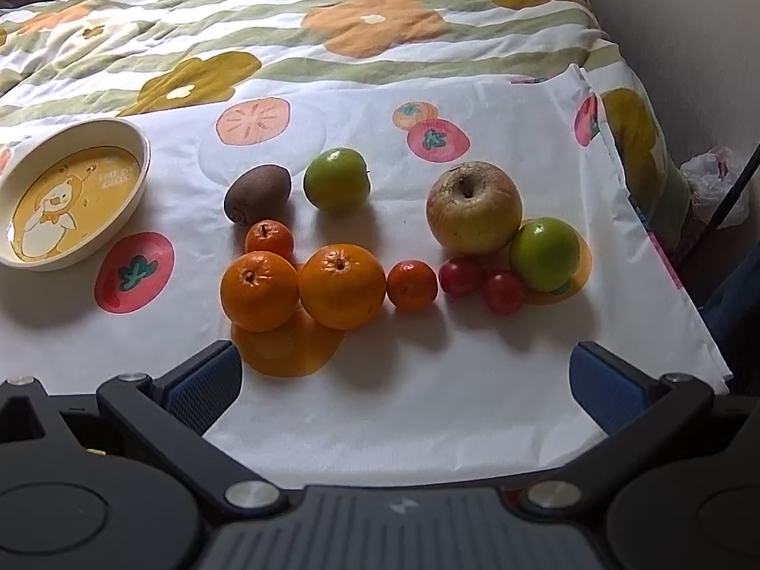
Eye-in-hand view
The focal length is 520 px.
Input: Estimate the offset from the camera to the kiwi in m, expressed along x right, y down, z forward.
Output: -0.116, -0.024, 0.409
Input: The camera defines the axes x right, y down, z forward. What's the position of the yellow-red apple relative to it in m?
Output: 0.051, -0.013, 0.362
